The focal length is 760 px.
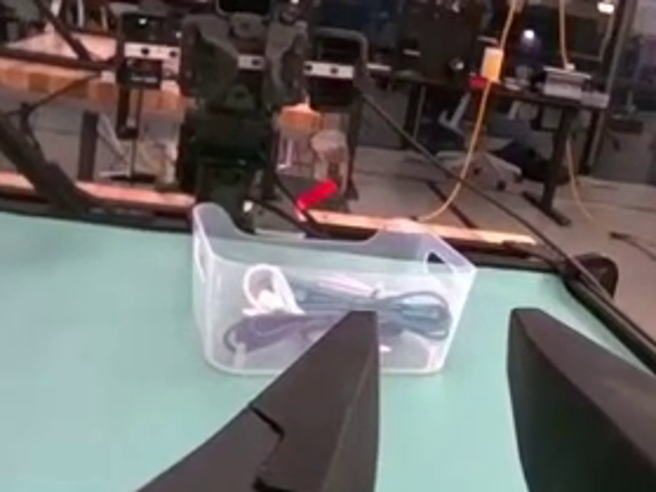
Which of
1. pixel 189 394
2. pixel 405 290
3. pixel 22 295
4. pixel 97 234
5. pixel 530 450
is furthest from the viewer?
pixel 97 234

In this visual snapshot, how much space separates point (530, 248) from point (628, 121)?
4708 millimetres

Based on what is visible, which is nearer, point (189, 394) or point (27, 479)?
point (27, 479)

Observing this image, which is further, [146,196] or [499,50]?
[499,50]

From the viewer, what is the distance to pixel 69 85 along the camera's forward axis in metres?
1.699

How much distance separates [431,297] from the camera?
0.539 metres

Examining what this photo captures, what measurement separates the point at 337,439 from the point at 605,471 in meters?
0.027

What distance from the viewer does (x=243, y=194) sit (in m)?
0.739

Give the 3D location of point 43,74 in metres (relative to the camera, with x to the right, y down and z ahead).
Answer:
(-0.614, -0.374, 1.703)

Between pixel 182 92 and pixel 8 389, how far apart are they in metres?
0.233

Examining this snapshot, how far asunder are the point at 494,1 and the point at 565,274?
3.990m

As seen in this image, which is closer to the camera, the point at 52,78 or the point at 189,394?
the point at 189,394

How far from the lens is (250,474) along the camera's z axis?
0.064 meters

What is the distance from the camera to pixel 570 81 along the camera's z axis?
14.119 feet

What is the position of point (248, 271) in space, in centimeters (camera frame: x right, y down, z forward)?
(-4.9, 1.6, 49.1)

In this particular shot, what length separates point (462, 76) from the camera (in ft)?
13.441

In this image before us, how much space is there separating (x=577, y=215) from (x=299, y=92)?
4.295m

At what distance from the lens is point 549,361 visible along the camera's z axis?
8.7 cm

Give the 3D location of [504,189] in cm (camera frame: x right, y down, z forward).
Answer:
(109.2, -35.0, 466.6)

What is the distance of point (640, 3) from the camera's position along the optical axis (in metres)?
4.824

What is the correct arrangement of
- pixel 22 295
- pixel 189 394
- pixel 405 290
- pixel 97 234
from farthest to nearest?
1. pixel 97 234
2. pixel 22 295
3. pixel 405 290
4. pixel 189 394

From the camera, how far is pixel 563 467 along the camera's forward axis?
0.276 feet

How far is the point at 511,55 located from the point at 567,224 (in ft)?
3.419
